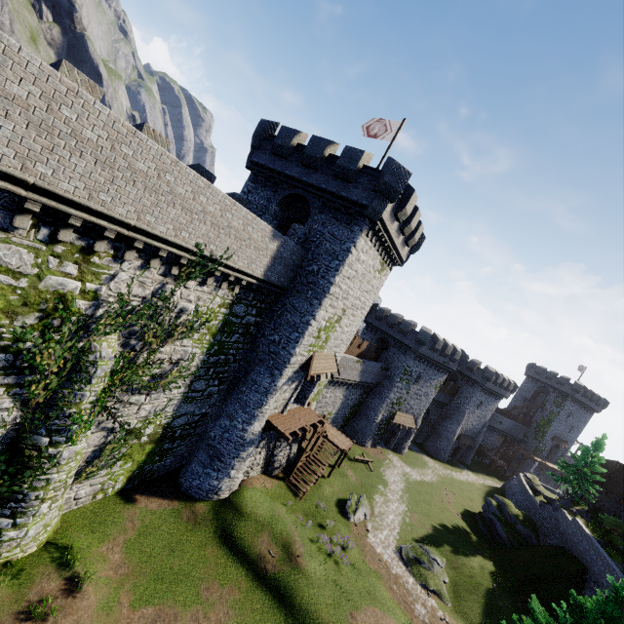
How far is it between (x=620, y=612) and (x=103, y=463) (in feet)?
69.3

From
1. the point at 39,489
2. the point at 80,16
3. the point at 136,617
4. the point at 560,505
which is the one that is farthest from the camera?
the point at 80,16

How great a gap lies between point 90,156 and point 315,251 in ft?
41.0

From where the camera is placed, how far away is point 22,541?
11.6 m

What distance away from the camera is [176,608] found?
13.8m

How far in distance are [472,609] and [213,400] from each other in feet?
79.7

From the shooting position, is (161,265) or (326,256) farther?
(326,256)

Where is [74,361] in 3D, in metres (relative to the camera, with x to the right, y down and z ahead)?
(-8.44, 1.75, 11.09)

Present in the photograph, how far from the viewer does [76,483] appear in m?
13.8

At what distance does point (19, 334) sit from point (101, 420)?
6.06 m

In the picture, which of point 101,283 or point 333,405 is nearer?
point 101,283

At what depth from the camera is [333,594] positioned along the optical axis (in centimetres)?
1744

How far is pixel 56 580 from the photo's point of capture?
39.1 feet

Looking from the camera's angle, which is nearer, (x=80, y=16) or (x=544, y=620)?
(x=544, y=620)

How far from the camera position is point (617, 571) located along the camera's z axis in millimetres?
22938

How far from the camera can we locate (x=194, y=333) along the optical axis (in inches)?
614

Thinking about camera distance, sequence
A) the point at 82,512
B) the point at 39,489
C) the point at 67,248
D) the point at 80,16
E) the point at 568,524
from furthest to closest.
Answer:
the point at 80,16, the point at 568,524, the point at 82,512, the point at 39,489, the point at 67,248

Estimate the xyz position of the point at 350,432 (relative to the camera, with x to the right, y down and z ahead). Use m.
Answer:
(5.03, 15.74, 40.78)

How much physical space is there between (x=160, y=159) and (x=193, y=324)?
7317mm

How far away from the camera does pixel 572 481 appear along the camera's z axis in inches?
1425

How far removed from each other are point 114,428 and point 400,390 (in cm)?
3421

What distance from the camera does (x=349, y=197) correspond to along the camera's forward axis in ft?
59.7

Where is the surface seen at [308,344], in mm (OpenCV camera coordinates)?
(-220, 2104, 20094)
